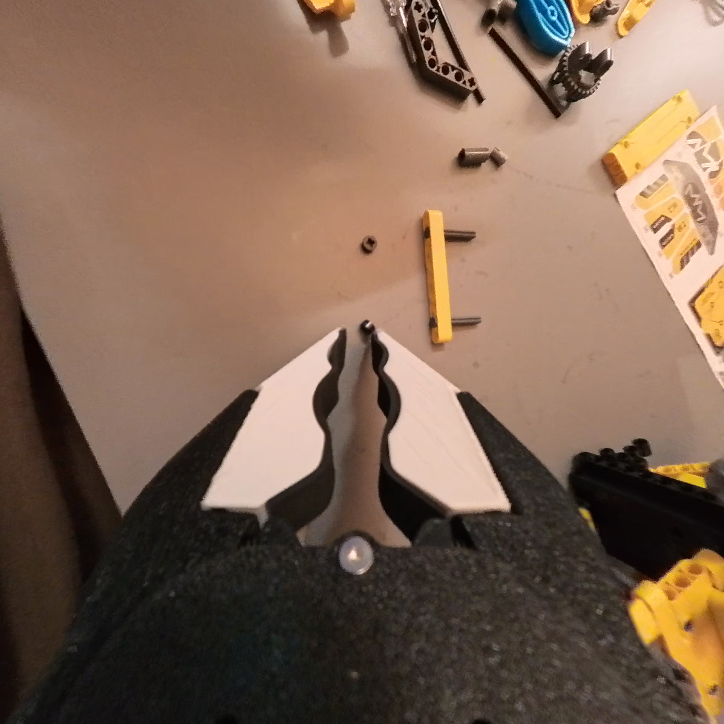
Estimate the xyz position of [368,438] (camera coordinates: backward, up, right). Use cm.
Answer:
(-15.9, -4.0, 0.3)

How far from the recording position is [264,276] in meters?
0.15

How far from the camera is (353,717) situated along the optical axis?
3.7 centimetres

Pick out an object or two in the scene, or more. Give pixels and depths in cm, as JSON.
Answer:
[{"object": "tiny black bush", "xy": [366, 325], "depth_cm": 15.6}, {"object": "yellow beam", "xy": [436, 274], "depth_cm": 16.2}]

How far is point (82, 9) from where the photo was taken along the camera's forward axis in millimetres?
128

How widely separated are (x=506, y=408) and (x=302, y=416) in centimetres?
14.1

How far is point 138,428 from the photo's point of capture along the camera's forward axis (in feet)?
0.43

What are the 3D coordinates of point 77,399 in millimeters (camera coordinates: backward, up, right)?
(-126, -16, -118)

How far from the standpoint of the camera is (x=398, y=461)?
7.3 centimetres

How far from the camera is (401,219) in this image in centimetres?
16.6

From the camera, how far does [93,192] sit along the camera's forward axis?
12.9cm

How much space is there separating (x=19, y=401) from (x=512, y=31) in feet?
1.04

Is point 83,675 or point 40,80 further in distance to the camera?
point 40,80

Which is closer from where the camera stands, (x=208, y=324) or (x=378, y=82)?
(x=208, y=324)

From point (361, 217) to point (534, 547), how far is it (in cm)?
15.5

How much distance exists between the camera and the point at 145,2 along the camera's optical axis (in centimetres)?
13.4

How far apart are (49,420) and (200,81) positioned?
0.16 meters

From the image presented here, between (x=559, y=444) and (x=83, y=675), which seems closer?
(x=83, y=675)
